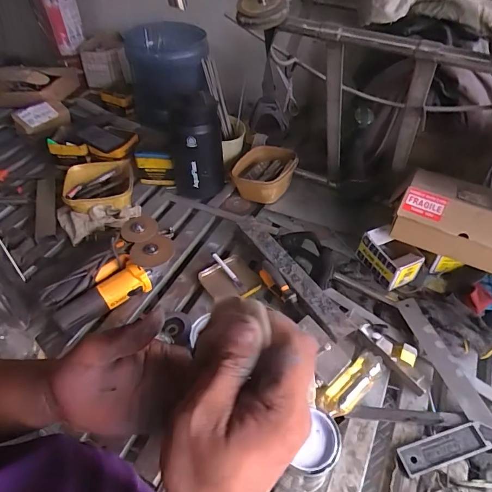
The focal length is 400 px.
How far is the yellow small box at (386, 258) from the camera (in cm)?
93.5
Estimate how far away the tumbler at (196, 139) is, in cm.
108.3
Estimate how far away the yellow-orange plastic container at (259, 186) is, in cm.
115.6
